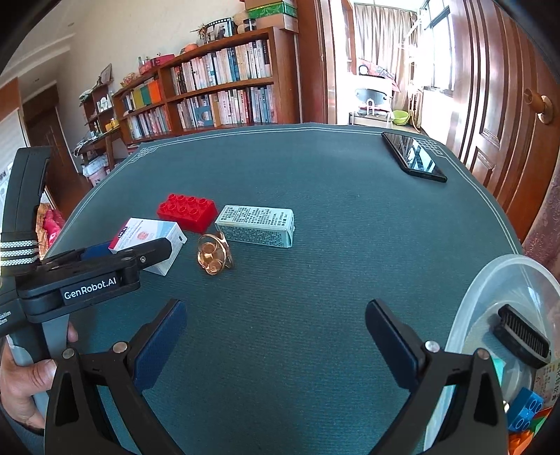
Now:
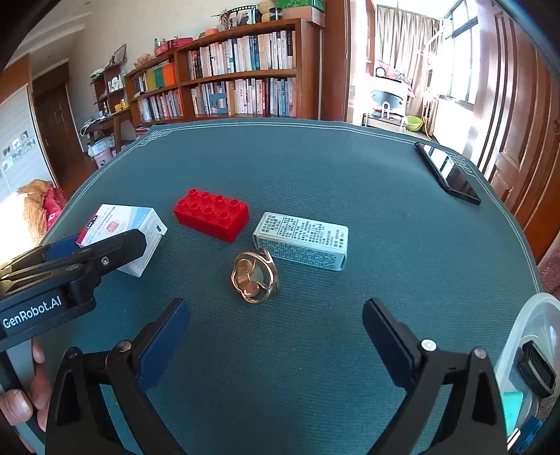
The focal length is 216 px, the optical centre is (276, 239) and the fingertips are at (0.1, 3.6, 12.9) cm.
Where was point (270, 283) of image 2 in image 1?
[224, 258]
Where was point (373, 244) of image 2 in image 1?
[321, 224]
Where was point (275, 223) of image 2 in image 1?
[232, 212]
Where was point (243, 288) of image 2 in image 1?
[207, 265]
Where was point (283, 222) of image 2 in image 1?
[238, 211]
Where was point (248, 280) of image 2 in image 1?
[211, 258]
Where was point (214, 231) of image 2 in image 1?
[187, 225]
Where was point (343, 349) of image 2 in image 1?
[289, 311]
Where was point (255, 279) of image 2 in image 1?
[217, 258]
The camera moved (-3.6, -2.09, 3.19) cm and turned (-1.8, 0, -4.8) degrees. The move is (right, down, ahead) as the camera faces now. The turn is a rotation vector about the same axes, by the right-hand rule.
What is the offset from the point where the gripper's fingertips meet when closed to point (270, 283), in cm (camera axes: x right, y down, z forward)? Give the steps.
In image 1: (224, 258)
Lens distortion: small
With the camera's turn undone = (224, 258) rotated by (1.8, 0, 4.8) degrees = (223, 247)
Shift in x = 223 - 270 = -47 px
Pixels from centre = 223 - 276 = -53 px
Depth = (focal length · move right - pixels from centre · move ahead) / shift = (216 · (-3.6) - (-53) · 3.19) / (-47) = (-777.6 - (-169.07)) / (-47) = -608.53 / (-47) = 12.9 cm
Right of the camera = (x - centre x) · depth / focal length = (270 - 276) · 12.9 / 216 = -0.4 cm
Down from the camera = (y - centre y) · depth / focal length = (283 - 239) · 12.9 / 216 = 2.6 cm
Offset = (right, down, depth) - fingertips = (-0.4, 2.6, 12.9) - (0.1, 3.6, 12.9) = (-0.5, -1.0, 0.0) cm
Between the fingers? yes
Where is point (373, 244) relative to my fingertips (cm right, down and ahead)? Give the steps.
In image 1: (321, 224)
Lens distortion: too large to triangulate
Estimated depth ≈ 16.6 cm
Right of the camera ≈ 8.1 cm
Down from the camera ≈ 0.4 cm
Offset = (right, down, depth) - fingertips = (8.1, 0.4, 16.6) - (0.1, 3.6, 12.9) = (8.0, -3.2, 3.7) cm
Between the fingers? no
